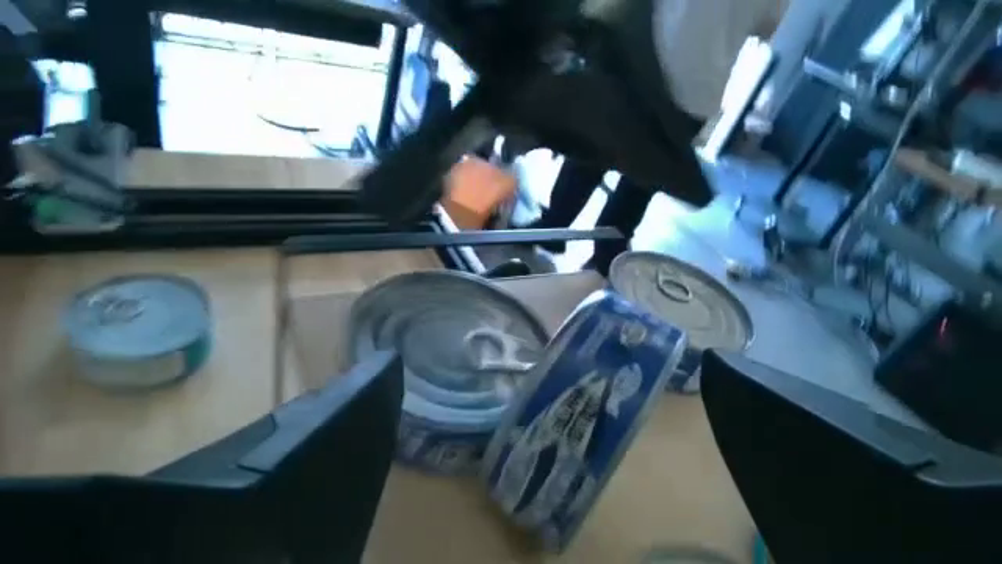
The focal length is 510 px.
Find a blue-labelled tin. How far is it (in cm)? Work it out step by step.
Position in the image: (467, 337)
Endpoints: (349, 319), (508, 407)
Size in pixels = √((508 - 349)² + (407 - 319)²) = 182 px
Actual size ≈ 6.9 cm
Distance = focal length · actual size / size in pixels = 510 · 6.9 / 182 = 19.3 cm
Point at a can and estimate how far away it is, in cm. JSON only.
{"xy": [136, 323], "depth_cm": 33.7}
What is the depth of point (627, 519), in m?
0.20
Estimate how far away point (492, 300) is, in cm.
22.6
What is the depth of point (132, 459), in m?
0.30
